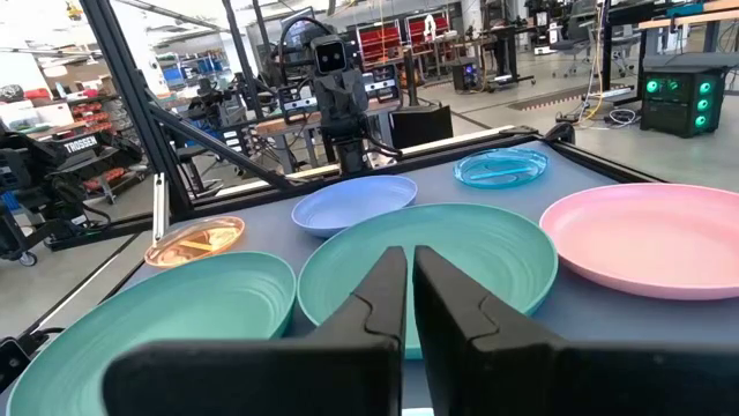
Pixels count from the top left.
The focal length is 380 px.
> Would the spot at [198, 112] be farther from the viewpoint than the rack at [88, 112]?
no
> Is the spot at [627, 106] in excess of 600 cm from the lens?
no
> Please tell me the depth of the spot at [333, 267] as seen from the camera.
44 cm
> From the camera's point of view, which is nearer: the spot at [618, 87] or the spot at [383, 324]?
the spot at [383, 324]
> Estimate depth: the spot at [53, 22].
390 cm
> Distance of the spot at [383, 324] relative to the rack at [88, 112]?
508 cm
